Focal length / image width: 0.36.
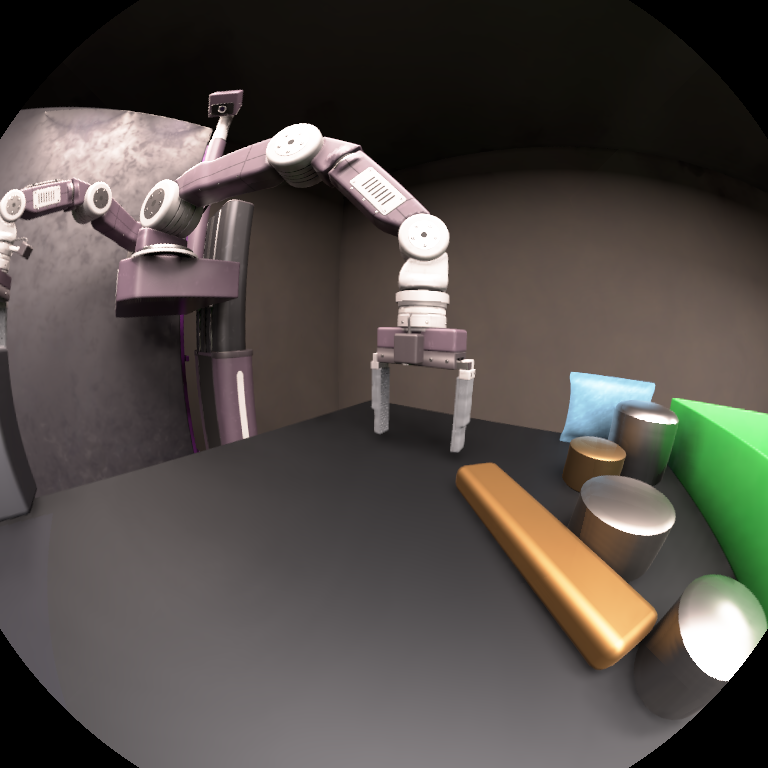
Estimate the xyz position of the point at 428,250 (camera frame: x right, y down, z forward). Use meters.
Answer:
(0.054, -0.162, 0.303)

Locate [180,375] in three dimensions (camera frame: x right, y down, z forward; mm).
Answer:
(-733, -31, 801)

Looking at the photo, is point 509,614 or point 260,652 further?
point 509,614

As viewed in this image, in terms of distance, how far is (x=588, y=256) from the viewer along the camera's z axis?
1.288 meters

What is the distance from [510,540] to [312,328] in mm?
2308

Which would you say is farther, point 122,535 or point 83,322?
point 83,322

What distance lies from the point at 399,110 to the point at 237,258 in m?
1.608

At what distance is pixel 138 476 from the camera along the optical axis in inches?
9.04

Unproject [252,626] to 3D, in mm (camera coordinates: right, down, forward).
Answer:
(-78, 143, 104)

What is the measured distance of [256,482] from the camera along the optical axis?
271 mm

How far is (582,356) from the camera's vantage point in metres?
1.433

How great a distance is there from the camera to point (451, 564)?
169 mm

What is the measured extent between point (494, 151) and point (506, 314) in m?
1.333

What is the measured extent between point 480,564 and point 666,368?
6.461 feet

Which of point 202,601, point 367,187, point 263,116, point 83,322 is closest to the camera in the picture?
point 202,601

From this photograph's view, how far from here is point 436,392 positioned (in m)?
2.073

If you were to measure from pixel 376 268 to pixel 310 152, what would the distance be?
204.1cm

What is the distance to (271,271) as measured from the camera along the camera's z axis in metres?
1.840

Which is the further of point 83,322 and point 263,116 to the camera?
point 263,116

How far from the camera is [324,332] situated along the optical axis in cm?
240.3

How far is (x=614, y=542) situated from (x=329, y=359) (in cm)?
249.8

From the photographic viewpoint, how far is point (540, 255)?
58.11 inches

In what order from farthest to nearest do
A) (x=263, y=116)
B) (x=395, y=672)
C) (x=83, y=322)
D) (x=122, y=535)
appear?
(x=263, y=116) > (x=83, y=322) > (x=122, y=535) > (x=395, y=672)
